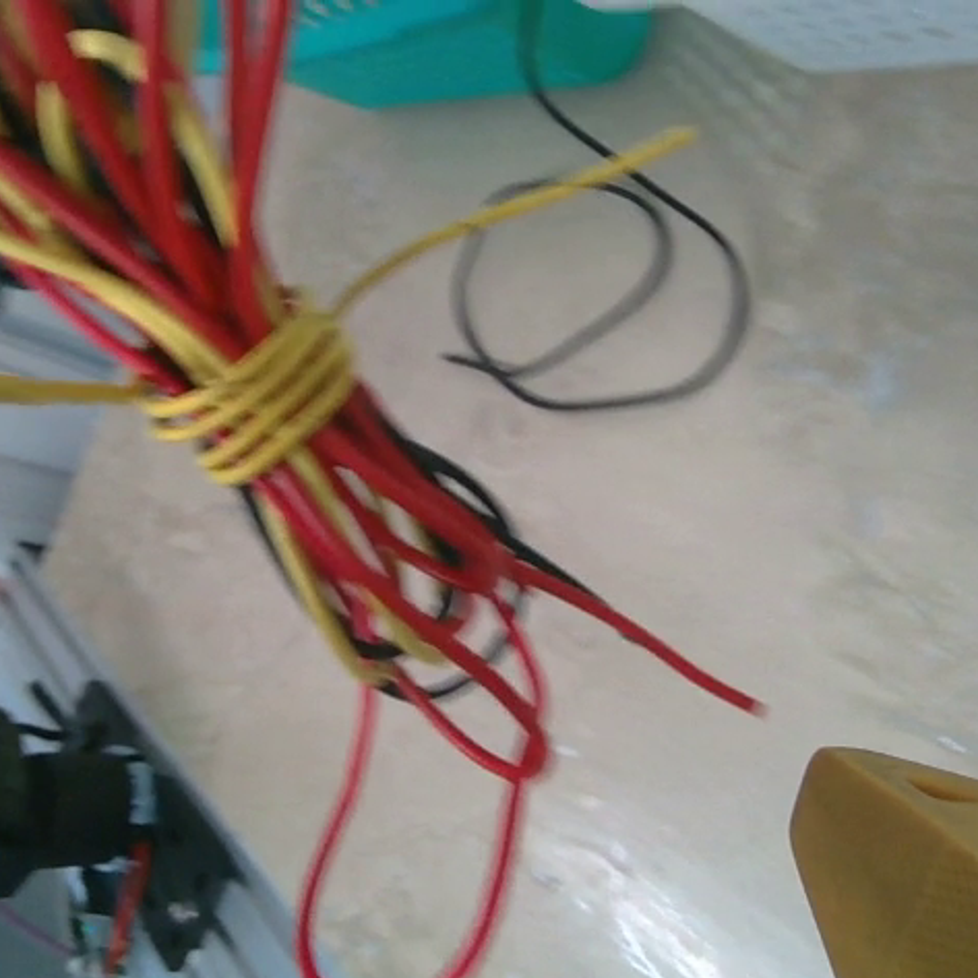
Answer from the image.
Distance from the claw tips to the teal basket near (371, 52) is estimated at 340 millimetres.
